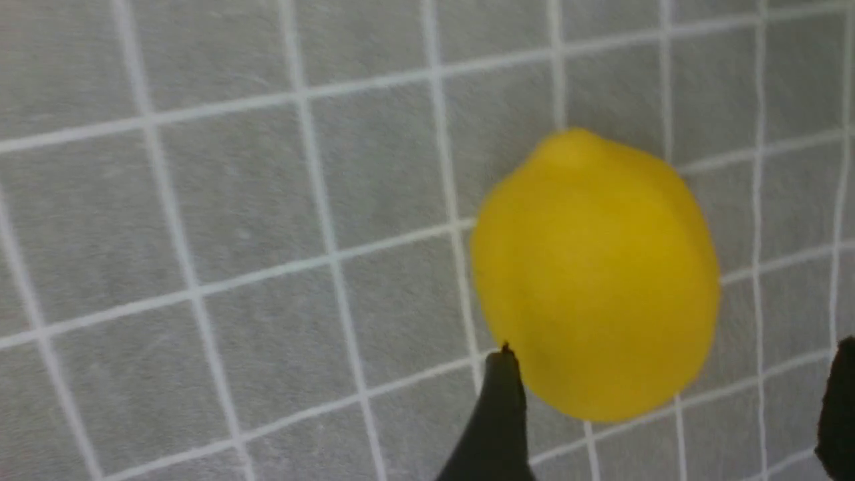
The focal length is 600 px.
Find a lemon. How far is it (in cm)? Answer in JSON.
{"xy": [594, 274], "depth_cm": 14.7}
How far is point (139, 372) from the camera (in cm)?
17.2
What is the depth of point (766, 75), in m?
0.224
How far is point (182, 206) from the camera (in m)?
0.167
